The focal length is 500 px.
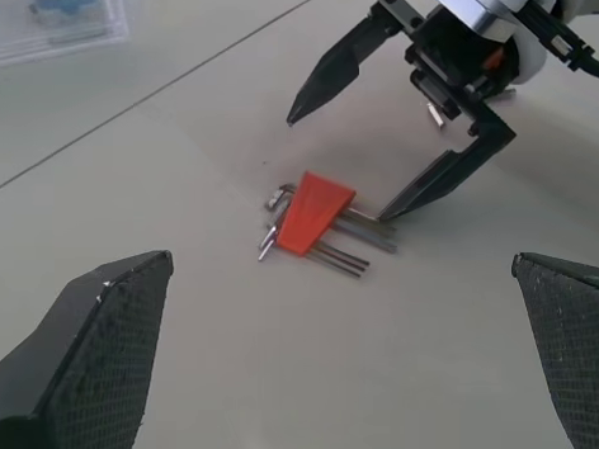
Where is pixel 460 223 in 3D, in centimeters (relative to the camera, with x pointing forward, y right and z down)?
(26.1, 8.3, 0.0)

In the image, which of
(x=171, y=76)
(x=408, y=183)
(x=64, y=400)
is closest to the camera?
(x=64, y=400)

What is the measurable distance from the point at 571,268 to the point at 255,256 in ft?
0.548

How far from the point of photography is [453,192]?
27.5 centimetres

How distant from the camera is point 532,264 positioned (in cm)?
9.5

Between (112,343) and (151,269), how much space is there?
0.80 inches

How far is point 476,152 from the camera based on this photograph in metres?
0.238

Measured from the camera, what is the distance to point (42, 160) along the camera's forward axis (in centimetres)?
27.2

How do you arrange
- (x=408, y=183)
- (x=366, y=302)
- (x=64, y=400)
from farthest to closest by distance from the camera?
(x=408, y=183) > (x=366, y=302) > (x=64, y=400)

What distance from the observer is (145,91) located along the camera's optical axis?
1.037 feet

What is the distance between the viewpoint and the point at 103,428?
6.8cm

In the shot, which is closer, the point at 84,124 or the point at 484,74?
the point at 484,74

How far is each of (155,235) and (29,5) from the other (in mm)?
192

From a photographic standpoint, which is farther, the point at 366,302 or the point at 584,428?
the point at 366,302

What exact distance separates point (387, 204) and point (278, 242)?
64 millimetres

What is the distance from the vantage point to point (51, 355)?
0.062m

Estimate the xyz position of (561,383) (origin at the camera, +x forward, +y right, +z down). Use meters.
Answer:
(0.086, 0.046, 0.028)

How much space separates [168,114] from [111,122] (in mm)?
33

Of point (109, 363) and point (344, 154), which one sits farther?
point (344, 154)

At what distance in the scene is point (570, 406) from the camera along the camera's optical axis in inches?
3.28

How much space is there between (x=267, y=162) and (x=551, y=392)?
0.692ft

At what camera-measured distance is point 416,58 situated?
0.837 ft

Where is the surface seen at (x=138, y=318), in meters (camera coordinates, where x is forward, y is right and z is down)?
(0.082, -0.027, 0.016)
